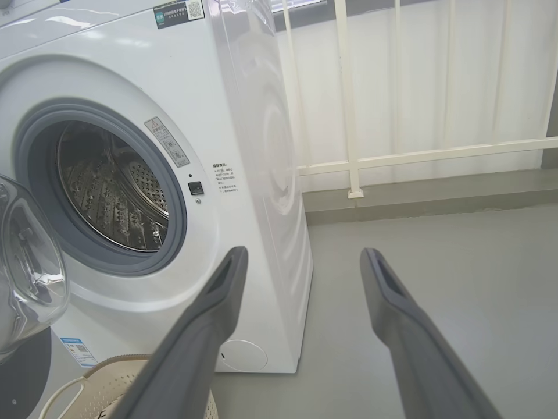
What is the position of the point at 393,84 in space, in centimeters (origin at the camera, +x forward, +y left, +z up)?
(122.0, -47.9, 52.8)

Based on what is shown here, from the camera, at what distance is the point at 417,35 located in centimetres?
113.3

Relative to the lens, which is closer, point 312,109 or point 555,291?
point 555,291

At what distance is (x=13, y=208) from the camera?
42.5cm

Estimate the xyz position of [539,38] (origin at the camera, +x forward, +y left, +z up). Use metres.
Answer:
(1.010, -0.961, 0.634)

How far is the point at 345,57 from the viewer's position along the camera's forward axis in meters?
1.139

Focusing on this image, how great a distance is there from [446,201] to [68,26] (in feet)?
4.069

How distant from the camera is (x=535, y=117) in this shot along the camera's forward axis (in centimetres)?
111.0

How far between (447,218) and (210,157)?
106.5cm

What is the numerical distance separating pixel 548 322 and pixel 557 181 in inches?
31.30

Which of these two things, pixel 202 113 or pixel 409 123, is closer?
pixel 202 113

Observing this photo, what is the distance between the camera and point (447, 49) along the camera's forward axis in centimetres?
111.3

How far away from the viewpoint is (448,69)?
1.111 m

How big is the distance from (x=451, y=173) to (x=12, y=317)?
155.7 centimetres

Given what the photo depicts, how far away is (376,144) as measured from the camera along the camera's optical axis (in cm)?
132.8

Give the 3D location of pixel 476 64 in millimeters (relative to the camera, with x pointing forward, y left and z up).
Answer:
(1096, -767, 565)

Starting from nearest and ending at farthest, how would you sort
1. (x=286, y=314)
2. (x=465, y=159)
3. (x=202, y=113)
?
(x=202, y=113)
(x=286, y=314)
(x=465, y=159)

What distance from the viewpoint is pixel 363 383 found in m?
0.578

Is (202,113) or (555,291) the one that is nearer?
(202,113)

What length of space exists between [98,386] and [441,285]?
895mm

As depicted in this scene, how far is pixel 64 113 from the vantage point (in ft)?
1.552

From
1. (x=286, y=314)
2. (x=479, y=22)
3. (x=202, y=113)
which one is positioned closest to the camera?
(x=202, y=113)

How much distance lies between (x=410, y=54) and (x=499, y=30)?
12.48 inches
